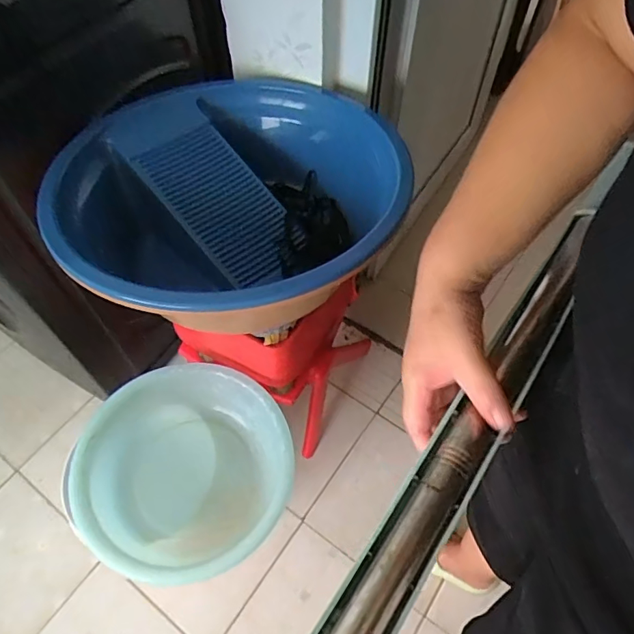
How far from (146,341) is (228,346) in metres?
0.311

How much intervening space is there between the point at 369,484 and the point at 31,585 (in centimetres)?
75.0

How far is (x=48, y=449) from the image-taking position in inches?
44.06

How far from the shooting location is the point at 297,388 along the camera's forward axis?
0.946 meters

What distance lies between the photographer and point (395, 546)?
0.942ft

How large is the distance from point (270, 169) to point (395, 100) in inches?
11.27

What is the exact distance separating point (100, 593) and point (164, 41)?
110.5 cm

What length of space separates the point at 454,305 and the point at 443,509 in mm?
131

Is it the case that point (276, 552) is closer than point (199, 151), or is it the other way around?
point (199, 151)

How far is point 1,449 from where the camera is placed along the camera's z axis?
47.51 inches

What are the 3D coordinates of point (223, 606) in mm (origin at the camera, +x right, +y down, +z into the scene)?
(-194, 597, 1005)

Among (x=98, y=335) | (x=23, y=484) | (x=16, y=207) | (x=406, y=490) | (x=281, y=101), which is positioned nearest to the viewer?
(x=406, y=490)

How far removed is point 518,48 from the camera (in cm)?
174.3

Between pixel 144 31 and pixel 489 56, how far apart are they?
1.075m

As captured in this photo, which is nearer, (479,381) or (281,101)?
(479,381)

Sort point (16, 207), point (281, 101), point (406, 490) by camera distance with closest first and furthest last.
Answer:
point (406, 490) < point (16, 207) < point (281, 101)

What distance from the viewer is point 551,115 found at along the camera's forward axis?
0.320 m

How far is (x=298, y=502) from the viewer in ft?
3.588

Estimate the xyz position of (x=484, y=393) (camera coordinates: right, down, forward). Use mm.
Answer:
(107, 49, 310)

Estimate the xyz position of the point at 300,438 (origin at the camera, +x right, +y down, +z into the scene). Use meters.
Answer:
(-0.039, 0.286, 1.146)

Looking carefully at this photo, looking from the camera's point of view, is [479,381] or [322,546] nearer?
[479,381]

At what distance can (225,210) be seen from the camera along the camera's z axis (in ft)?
2.554

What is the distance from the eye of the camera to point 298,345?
2.607ft
